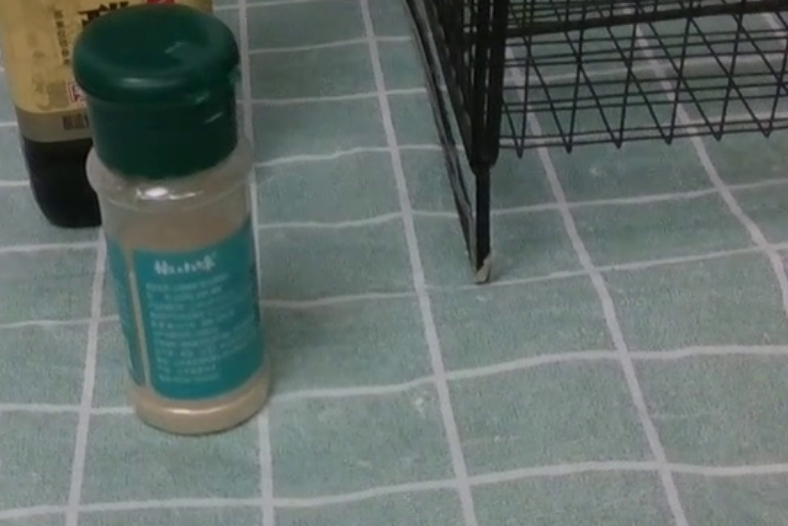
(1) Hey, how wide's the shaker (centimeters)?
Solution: ~3.5 centimetres
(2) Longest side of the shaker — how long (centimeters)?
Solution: ~10.8 centimetres
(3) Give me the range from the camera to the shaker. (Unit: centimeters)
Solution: ~29.8 centimetres
